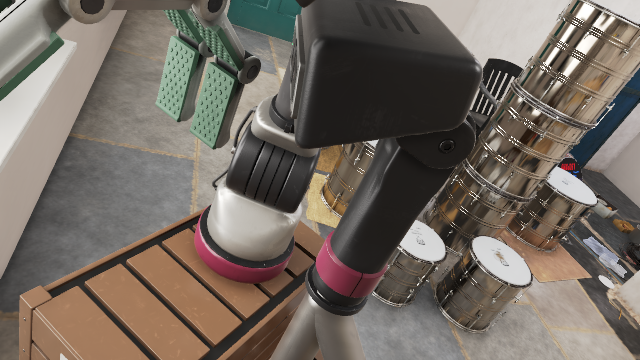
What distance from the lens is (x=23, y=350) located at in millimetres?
666

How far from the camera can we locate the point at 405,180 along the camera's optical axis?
269 mm

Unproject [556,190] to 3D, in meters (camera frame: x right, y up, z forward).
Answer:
(1.486, -0.066, 2.820)

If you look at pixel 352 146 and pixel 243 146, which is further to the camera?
pixel 352 146

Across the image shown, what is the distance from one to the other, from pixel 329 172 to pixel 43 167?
156.0 centimetres

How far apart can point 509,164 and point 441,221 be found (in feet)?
1.745

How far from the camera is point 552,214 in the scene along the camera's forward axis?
2.890m

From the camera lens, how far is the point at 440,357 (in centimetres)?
196.8

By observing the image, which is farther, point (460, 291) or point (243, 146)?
point (460, 291)

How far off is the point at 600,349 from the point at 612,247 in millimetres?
1397

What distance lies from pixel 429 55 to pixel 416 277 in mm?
1921

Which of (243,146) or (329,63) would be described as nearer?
(329,63)

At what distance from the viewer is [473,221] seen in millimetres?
2513

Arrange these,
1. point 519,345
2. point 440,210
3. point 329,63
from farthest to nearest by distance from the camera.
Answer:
point 440,210 > point 519,345 > point 329,63

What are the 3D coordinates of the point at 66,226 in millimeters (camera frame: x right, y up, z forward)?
(-1004, -184, 1777)

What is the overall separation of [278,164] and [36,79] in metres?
1.124

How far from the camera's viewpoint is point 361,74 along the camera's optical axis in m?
0.193

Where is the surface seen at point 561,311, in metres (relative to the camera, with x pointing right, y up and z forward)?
(1.392, -0.758, 2.586)

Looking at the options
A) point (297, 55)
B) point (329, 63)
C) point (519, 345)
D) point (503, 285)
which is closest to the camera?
point (329, 63)

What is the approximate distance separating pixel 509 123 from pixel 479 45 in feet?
8.128

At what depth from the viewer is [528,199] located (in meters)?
2.400

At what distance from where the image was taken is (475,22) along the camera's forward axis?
4564 millimetres

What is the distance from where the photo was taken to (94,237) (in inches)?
70.30
